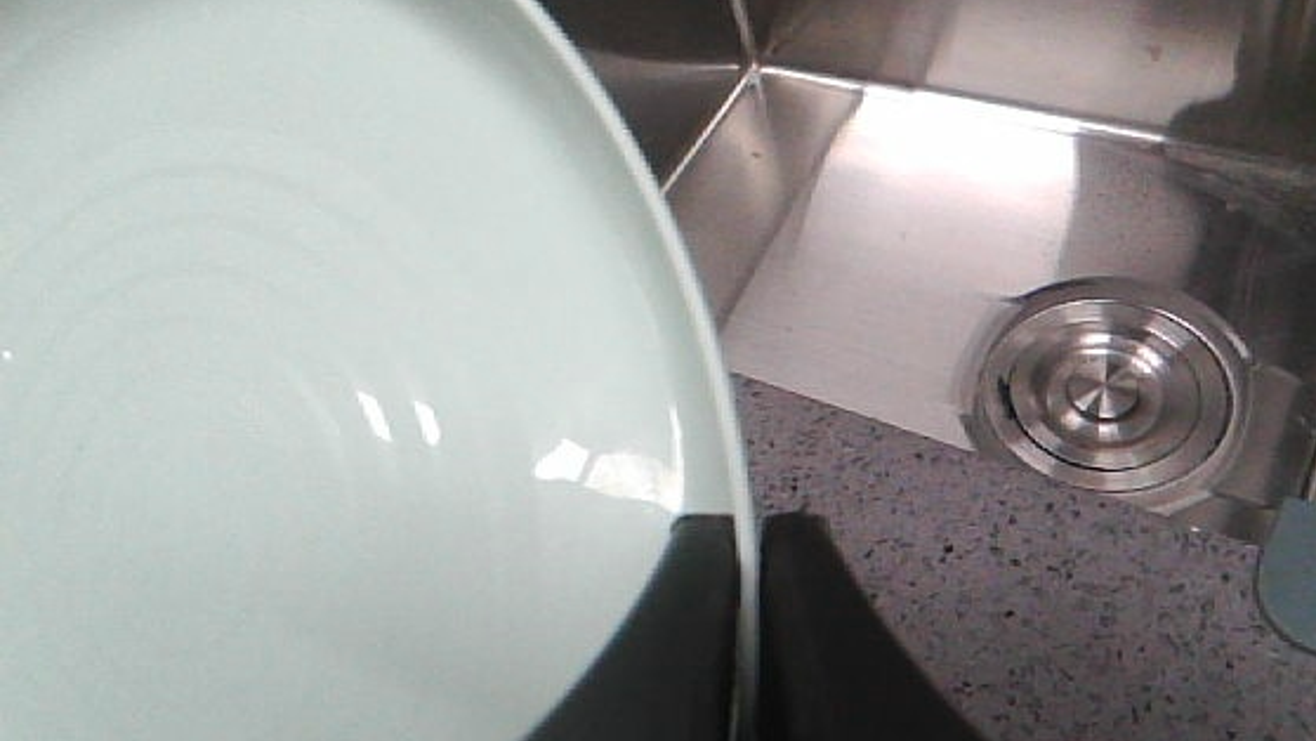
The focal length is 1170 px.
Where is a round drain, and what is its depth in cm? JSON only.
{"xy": [1114, 381], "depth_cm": 58.1}
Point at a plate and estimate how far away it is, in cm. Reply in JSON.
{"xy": [364, 397], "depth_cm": 15.8}
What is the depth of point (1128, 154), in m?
0.666
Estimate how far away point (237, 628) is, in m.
0.153
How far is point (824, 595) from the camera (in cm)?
9.8
